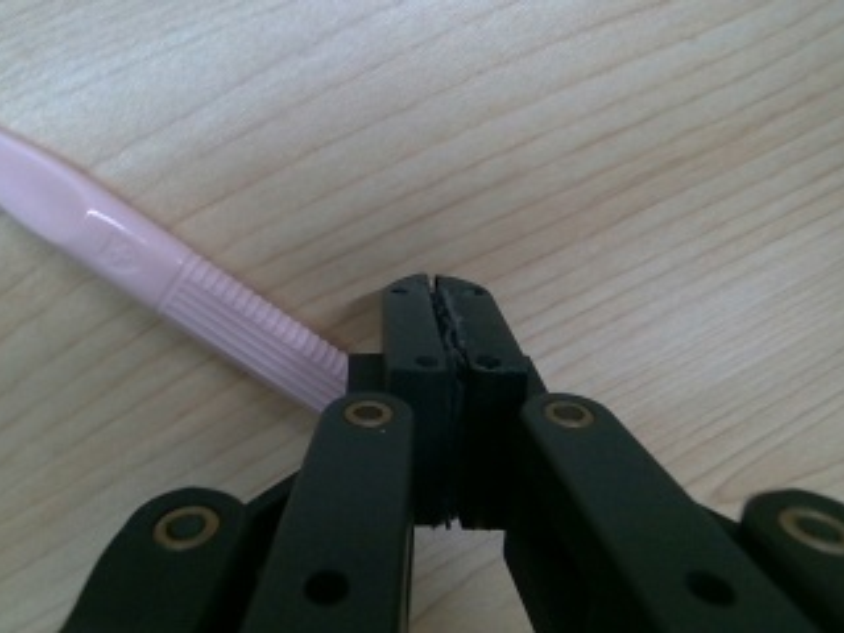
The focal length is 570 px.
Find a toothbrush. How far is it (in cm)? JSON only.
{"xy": [51, 196], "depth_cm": 9.4}
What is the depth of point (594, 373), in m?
0.120
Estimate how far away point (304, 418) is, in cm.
11.1
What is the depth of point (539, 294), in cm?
11.4
